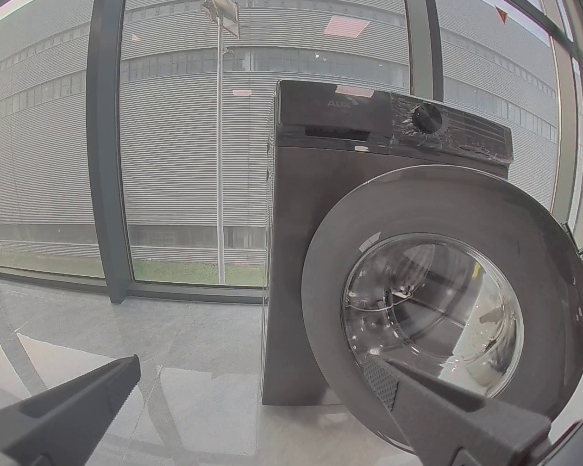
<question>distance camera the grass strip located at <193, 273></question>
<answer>Maybe 1154 mm.</answer>
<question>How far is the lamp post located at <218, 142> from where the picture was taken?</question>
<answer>990 mm from the camera.</answer>
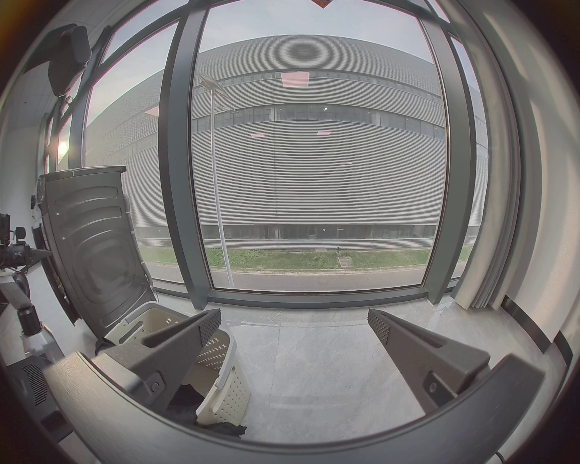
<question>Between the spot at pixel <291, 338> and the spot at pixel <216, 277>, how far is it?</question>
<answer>565 mm</answer>
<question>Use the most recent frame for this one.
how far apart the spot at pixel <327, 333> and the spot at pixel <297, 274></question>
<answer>My estimate is 348 mm.</answer>
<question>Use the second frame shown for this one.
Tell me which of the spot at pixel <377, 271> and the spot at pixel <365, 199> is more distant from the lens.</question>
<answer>Looks like the spot at pixel <377, 271>.</answer>
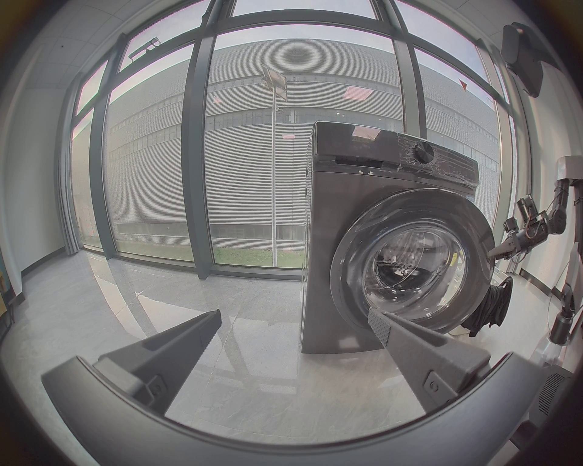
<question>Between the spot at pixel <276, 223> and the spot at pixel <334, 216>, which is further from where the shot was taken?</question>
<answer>The spot at pixel <276, 223>, it's more distant.</answer>
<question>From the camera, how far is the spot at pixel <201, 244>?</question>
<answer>Around 1036 mm.</answer>
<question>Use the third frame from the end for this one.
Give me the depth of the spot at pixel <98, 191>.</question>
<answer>About 826 mm from the camera.</answer>
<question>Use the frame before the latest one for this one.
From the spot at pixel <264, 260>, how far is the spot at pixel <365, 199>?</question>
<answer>About 612 mm apart.</answer>
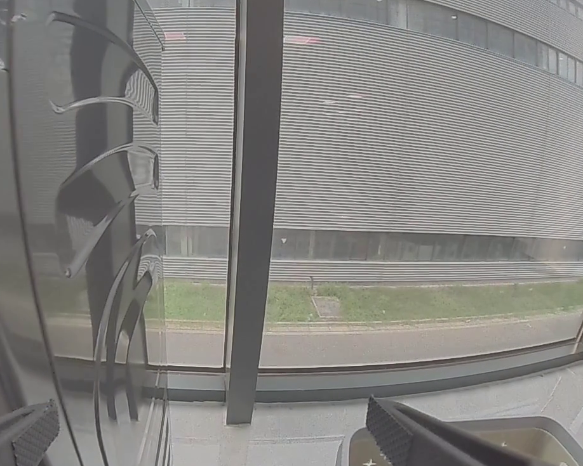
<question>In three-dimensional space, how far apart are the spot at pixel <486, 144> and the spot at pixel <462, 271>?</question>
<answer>Roughly 355 mm in a straight line.</answer>
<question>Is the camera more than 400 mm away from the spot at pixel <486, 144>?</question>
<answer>yes</answer>
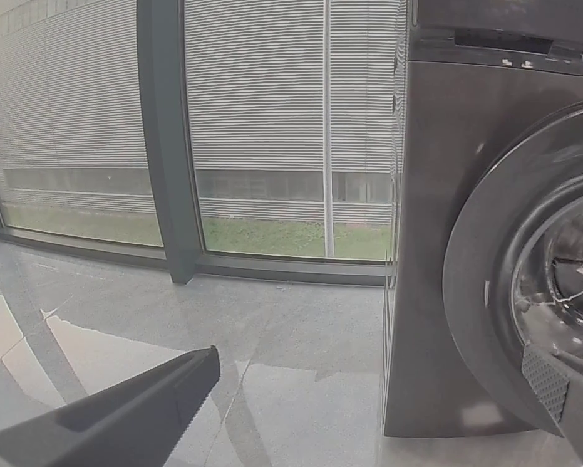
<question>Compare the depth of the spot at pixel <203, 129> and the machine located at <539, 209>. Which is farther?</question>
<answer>It's the spot at pixel <203, 129>.</answer>
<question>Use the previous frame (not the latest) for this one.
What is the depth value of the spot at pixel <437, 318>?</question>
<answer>It's 979 mm away.</answer>
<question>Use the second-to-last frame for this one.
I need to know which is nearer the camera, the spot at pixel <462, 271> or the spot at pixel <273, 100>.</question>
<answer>The spot at pixel <273, 100> is nearer the lens.</answer>
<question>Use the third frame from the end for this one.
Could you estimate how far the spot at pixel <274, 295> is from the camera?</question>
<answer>The camera is 962 mm from the spot at pixel <274, 295>.</answer>
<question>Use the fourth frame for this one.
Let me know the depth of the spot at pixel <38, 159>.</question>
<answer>Close to 103 mm.</answer>
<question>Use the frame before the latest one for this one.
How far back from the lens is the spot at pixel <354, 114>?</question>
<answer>747 mm from the camera.</answer>
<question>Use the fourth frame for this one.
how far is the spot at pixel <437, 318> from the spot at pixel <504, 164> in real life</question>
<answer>They're about 476 mm apart.</answer>
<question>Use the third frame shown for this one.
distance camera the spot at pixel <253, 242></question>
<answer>1133 mm, roughly.</answer>
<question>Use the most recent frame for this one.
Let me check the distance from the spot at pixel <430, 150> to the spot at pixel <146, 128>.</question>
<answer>I'd say 940 mm.</answer>
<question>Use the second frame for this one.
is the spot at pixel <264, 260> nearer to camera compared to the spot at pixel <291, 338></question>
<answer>no</answer>
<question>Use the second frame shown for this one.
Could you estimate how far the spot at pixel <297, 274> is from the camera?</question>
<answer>That's 865 mm.</answer>
